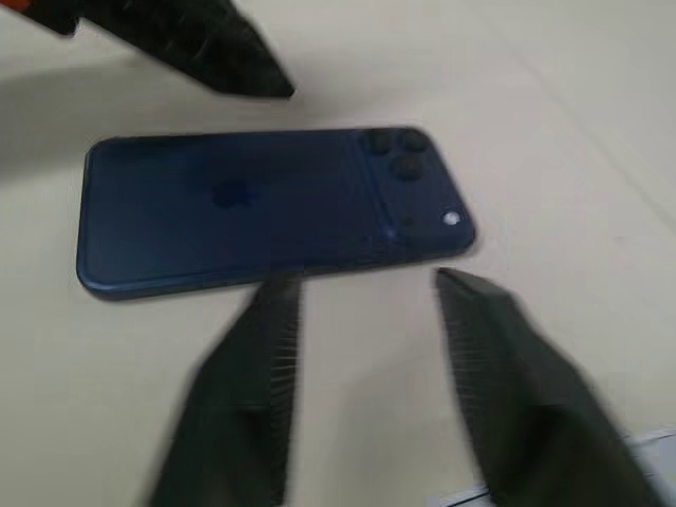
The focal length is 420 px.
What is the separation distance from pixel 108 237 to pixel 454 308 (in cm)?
12.8

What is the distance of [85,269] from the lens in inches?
5.68

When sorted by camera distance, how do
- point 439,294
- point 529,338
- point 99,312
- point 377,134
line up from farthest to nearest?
point 377,134 > point 99,312 > point 439,294 > point 529,338

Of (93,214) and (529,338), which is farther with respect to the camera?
(93,214)

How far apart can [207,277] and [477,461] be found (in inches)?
4.26

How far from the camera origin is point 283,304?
76 millimetres

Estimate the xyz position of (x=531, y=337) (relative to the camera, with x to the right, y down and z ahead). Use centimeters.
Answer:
(3.2, 1.4, 6.7)

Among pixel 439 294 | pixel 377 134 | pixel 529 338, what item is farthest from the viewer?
pixel 377 134

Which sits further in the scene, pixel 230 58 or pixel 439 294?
pixel 230 58

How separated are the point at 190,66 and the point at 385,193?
0.09m

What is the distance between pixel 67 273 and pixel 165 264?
38 mm

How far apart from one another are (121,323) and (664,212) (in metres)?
0.27

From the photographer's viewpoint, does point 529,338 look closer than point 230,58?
Yes

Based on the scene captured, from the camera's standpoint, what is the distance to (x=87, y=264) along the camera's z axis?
0.14 meters

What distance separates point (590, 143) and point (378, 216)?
0.516 feet

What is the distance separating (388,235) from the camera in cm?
17.3

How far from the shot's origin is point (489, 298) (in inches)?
2.96

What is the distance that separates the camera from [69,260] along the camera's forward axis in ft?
0.51

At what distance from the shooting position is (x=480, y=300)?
75 millimetres

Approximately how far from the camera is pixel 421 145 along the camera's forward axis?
0.665 ft

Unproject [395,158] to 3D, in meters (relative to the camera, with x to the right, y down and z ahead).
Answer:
(0.030, -0.044, 0.196)

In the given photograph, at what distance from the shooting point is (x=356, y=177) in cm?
18.8

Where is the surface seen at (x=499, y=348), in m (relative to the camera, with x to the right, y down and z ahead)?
(0.027, 0.015, 0.067)
